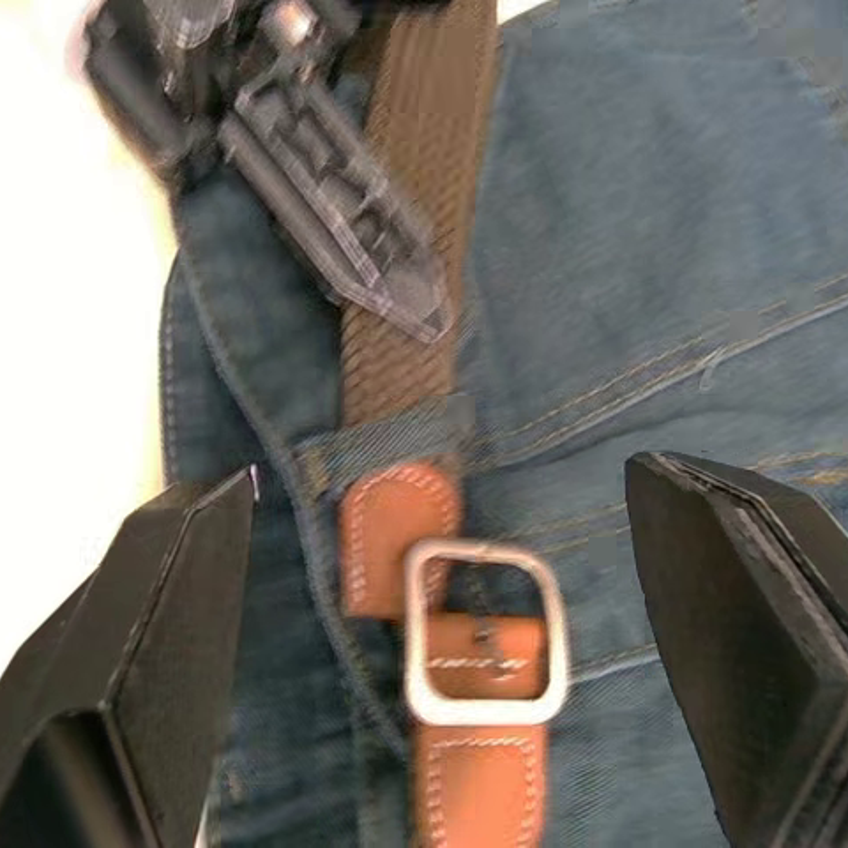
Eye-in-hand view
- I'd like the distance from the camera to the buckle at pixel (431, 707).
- ~129 millimeters
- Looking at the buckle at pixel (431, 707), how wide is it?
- ~32 millimeters
